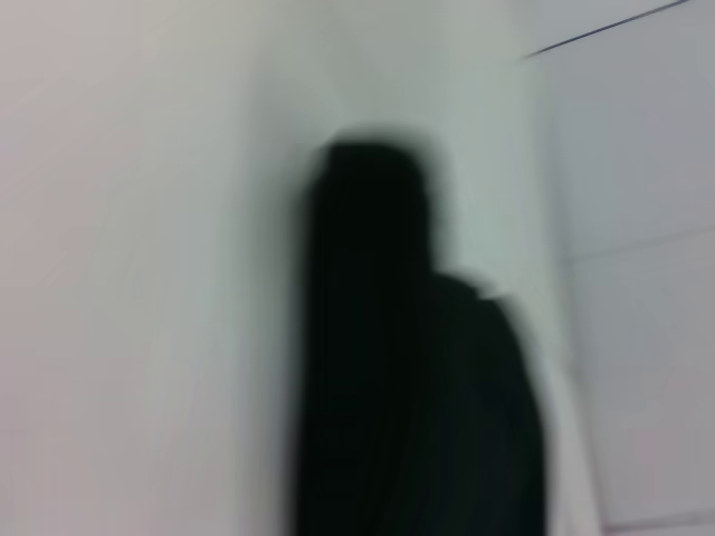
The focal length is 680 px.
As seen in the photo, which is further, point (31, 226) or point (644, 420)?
point (644, 420)

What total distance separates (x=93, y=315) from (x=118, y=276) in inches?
0.78

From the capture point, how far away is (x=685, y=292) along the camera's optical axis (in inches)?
36.11

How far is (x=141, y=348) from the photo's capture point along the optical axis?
0.772 ft

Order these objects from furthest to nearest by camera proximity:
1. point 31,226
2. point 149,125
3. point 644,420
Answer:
point 644,420 > point 149,125 > point 31,226

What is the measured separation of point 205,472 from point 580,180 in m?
0.92

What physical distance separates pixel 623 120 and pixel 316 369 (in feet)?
2.86

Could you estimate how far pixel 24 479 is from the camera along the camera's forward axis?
0.18 m

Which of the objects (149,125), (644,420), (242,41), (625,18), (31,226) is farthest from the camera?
(625,18)

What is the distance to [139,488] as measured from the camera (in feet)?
0.71

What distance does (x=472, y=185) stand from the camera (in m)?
0.73

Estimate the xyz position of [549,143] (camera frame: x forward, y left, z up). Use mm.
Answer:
(1092, -318, 206)

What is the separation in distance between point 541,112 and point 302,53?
2.587 ft

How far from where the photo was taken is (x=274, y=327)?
1.031ft

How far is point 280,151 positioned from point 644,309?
0.73m

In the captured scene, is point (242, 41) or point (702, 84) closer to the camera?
point (242, 41)

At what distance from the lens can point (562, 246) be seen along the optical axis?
1.03 metres

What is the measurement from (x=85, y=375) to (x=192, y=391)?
49mm

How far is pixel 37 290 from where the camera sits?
203 millimetres

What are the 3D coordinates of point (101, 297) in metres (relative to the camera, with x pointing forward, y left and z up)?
(0.226, 0.082, -0.008)

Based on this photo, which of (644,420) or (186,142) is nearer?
(186,142)

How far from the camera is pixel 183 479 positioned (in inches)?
9.24

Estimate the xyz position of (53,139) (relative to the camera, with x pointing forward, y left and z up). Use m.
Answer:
(0.227, 0.098, 0.044)
